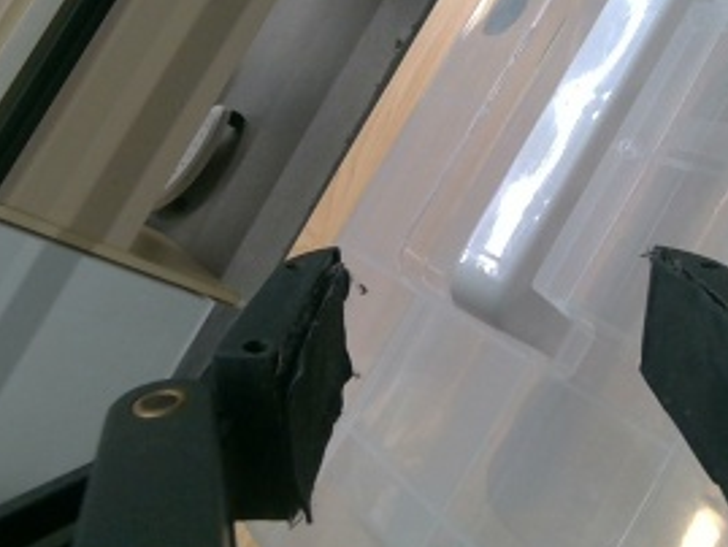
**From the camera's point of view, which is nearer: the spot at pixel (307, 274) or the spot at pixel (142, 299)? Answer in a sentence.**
That would be the spot at pixel (307, 274).

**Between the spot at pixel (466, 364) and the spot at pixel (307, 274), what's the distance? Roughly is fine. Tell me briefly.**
Best guess: 0.3 m.

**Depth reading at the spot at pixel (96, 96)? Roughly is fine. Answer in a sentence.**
I'd say 1.3 m.

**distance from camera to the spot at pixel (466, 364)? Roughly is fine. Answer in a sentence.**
The camera is 0.4 m from the spot at pixel (466, 364).

